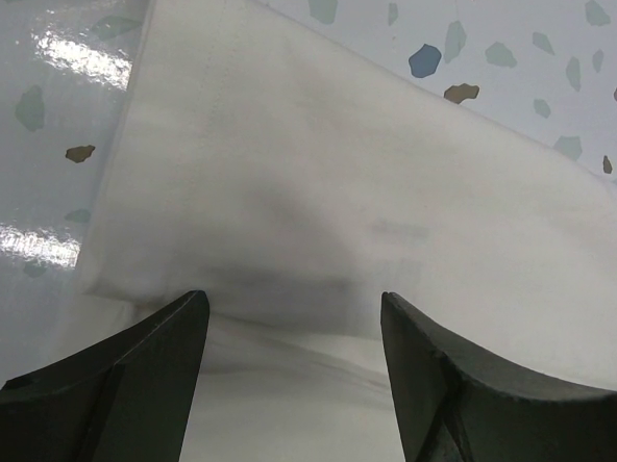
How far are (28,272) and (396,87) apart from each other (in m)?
0.149

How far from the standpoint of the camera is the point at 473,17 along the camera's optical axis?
0.168 metres

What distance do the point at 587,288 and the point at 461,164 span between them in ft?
0.364

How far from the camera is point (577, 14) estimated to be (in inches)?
7.26

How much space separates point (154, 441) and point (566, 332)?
0.705 feet

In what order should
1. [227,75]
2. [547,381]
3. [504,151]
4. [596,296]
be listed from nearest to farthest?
[547,381]
[227,75]
[504,151]
[596,296]

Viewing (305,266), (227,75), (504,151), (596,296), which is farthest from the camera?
(596,296)

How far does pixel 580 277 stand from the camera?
8.41 inches

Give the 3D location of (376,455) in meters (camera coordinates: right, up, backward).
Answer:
(0.032, -0.107, -0.191)

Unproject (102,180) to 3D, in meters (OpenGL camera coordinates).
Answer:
(-0.069, 0.017, -0.136)

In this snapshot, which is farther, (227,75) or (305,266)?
(305,266)

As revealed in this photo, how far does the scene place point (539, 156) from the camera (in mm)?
191

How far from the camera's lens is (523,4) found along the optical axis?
17.5cm

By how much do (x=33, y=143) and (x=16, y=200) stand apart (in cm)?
1.9

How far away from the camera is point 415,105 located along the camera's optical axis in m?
0.166

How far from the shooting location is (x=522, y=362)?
0.691 ft

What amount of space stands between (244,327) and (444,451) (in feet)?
0.316

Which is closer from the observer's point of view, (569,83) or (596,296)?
(569,83)

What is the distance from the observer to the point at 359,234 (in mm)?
168

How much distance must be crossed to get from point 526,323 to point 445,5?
157mm

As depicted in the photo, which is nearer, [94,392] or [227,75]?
[94,392]

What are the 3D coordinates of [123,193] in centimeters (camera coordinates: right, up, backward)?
(-6.3, 1.3, -13.8)

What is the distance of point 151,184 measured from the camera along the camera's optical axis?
0.462ft
